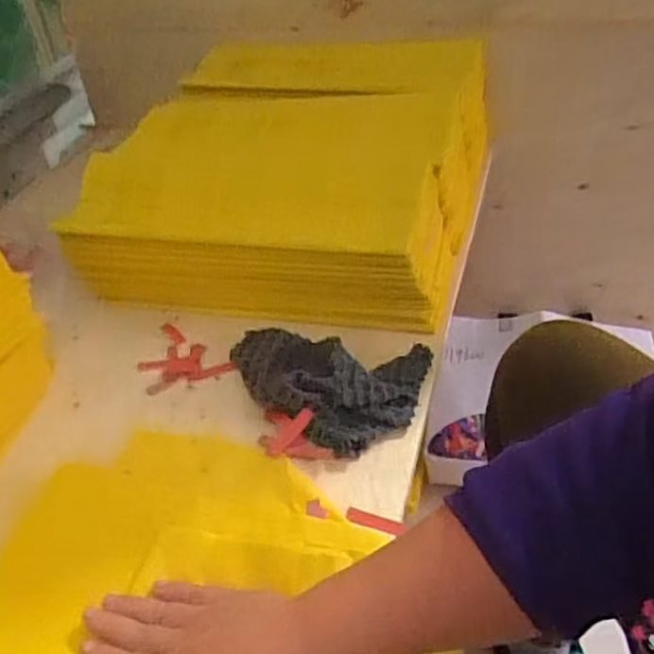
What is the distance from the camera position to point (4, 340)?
0.57 metres

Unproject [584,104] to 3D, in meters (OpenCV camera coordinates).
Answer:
(0.340, -0.294, 0.890)

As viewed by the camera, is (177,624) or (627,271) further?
(627,271)

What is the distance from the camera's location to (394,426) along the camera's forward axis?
1.821ft

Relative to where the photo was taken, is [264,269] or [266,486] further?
[264,269]

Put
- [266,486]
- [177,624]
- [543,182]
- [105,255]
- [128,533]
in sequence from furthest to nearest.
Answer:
[543,182] > [105,255] > [266,486] > [128,533] > [177,624]

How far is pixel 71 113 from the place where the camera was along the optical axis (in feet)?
3.69

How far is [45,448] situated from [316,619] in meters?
0.33

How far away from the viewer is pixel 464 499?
0.36 metres

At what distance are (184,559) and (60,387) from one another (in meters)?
0.26

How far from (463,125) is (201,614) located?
61.5cm

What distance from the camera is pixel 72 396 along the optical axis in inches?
24.79

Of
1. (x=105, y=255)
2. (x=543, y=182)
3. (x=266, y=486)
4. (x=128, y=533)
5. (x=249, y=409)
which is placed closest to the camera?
(x=128, y=533)

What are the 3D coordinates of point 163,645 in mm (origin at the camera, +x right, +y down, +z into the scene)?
(-98, 190, 404)

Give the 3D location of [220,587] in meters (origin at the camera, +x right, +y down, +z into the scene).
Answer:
(-0.068, 0.167, 0.433)

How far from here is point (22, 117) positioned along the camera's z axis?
3.550 ft

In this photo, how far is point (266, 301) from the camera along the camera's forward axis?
667 millimetres

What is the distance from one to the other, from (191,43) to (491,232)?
24.64 inches

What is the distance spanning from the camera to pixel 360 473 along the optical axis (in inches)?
20.90

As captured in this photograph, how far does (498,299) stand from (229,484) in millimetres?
661

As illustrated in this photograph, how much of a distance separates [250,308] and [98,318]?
0.565ft

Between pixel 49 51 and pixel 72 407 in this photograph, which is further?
pixel 49 51

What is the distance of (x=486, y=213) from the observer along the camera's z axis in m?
1.01
